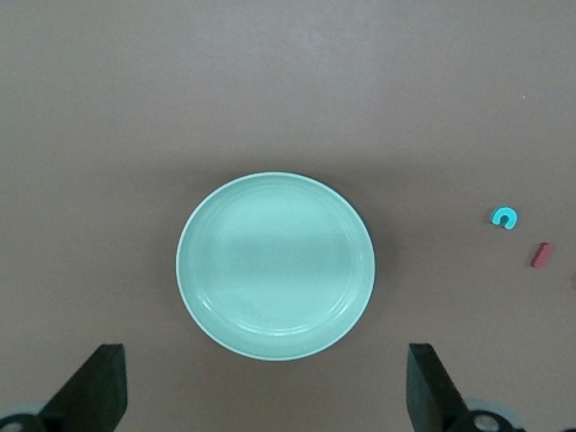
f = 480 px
Q1. How far is the green plate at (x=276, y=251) from the end of the gripper fingers in m?
A1. 0.330 m.

